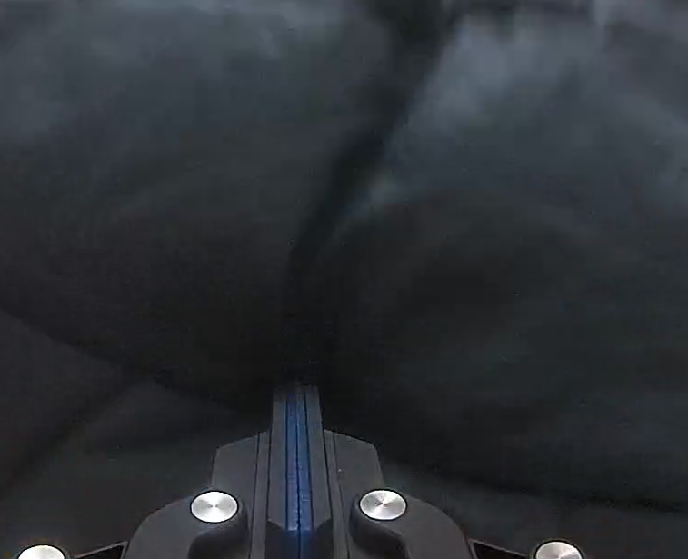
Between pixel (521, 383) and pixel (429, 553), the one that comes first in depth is pixel (429, 553).
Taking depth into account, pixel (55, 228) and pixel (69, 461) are 5.3 centimetres apart.
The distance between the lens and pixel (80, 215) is 11.6 centimetres.
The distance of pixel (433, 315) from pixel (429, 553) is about 5.4 centimetres.
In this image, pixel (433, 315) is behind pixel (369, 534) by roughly 3.8 centimetres.
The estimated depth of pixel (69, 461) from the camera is 11.2 centimetres.
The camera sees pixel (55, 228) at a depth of 11.6 centimetres.
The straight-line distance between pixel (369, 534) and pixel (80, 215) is 9.0 centimetres.
